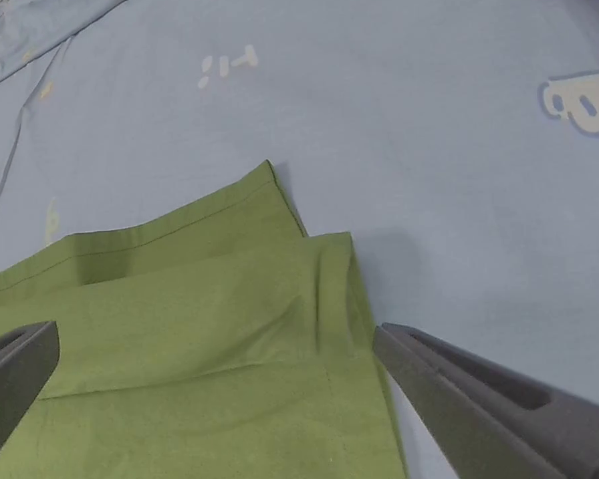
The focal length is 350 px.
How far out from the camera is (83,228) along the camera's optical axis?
9.14 inches

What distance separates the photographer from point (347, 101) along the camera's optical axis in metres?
0.188

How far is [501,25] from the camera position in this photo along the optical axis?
16.7 cm

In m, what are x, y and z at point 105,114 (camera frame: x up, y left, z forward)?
(0.111, 0.175, 0.269)

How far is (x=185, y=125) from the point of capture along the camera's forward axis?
0.743 ft

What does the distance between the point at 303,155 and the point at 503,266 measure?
11.1 centimetres

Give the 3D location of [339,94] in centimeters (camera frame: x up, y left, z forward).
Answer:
(8.1, -2.6, 19.1)

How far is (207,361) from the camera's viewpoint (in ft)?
0.488

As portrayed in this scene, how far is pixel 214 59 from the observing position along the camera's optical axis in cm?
24.0

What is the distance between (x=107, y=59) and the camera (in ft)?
1.003

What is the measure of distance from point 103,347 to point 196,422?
0.059 metres

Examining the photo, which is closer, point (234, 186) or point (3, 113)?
point (234, 186)

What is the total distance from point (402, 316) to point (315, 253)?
0.046 meters

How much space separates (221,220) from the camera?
18.8cm

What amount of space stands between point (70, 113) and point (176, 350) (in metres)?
0.301

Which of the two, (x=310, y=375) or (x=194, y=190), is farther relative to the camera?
(x=194, y=190)

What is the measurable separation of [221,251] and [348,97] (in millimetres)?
111

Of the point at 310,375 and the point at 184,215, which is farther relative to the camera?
the point at 184,215

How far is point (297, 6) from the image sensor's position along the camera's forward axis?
0.225m

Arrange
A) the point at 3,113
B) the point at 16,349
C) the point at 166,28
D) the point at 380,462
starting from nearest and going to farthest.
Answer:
1. the point at 16,349
2. the point at 380,462
3. the point at 166,28
4. the point at 3,113

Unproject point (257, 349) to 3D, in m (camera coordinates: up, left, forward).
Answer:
(-0.048, 0.017, 0.150)

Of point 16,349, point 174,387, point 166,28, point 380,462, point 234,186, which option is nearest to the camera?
point 16,349

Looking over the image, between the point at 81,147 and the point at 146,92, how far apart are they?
83mm
